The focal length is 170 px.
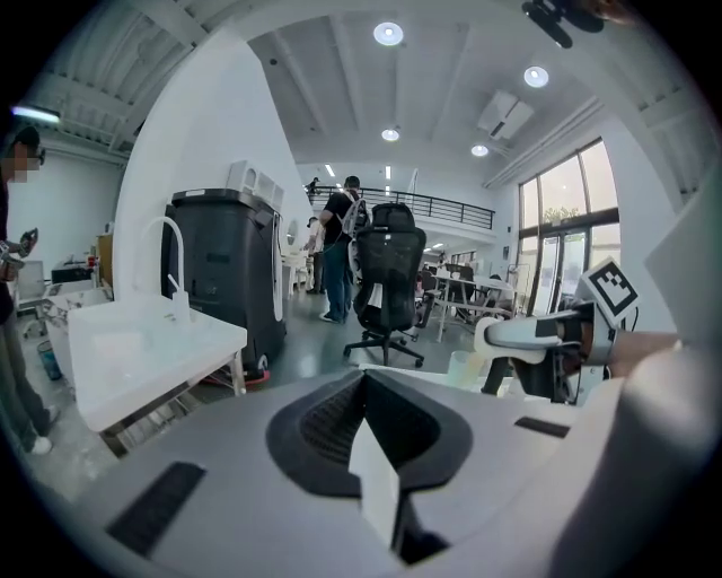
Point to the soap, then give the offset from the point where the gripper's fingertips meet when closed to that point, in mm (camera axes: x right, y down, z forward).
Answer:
(487,346), offset (133, 13, 51)

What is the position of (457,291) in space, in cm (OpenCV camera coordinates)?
(120.6, 5.8, 199.8)

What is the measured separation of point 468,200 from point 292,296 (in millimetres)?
6292

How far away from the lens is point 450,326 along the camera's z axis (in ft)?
7.74

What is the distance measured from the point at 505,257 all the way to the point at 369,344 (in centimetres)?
561.1

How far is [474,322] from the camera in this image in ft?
8.03

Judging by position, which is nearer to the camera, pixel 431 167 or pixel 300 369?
pixel 300 369

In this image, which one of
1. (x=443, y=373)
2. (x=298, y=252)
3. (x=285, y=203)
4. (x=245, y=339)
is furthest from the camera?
(x=298, y=252)

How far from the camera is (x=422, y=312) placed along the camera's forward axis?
1.21 meters

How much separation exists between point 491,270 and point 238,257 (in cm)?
654.5

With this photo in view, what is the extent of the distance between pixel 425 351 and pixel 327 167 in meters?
6.72

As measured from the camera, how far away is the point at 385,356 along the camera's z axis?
46.22 inches

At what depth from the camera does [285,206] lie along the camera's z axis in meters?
2.91

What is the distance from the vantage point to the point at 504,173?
392.2 cm

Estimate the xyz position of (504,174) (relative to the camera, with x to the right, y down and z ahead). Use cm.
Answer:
(466.9, -371.7, 397.2)

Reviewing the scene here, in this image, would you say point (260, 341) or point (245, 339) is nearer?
point (245, 339)

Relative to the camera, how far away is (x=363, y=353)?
1.35 metres

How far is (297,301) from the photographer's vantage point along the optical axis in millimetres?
2522
